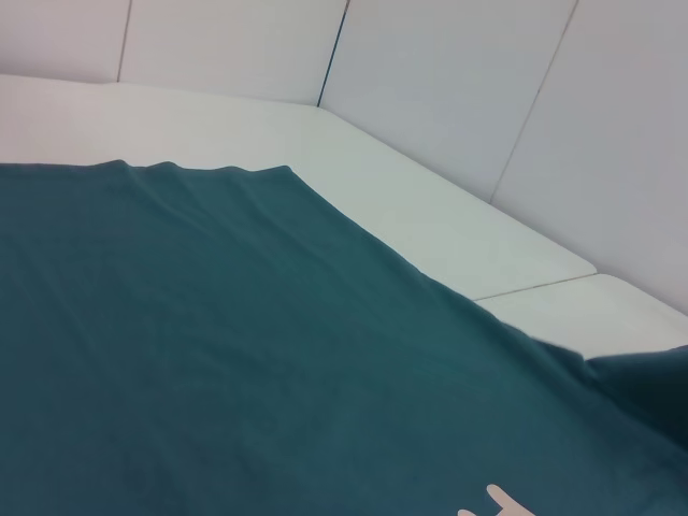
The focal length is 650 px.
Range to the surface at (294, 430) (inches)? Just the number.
14.8
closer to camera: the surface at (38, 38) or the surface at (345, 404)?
surface at (345, 404)
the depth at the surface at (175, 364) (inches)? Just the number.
15.7
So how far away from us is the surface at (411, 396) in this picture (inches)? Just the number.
17.5
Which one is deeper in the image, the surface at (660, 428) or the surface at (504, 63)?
surface at (504, 63)
